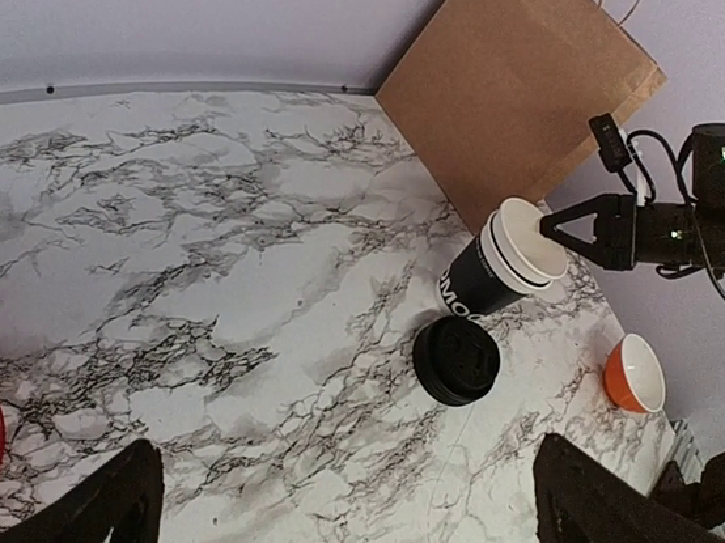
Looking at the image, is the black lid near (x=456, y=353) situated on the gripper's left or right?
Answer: I'm going with right.
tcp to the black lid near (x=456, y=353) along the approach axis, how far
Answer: About 0.252 meters, forward only.
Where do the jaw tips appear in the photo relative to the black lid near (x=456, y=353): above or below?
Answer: In the photo, the jaw tips are below the black lid near (x=456, y=353).
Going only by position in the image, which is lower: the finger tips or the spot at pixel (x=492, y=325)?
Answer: The finger tips are lower in the image.
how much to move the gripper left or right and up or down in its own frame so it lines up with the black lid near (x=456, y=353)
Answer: Move 0.104 meters right and 0.177 meters down.
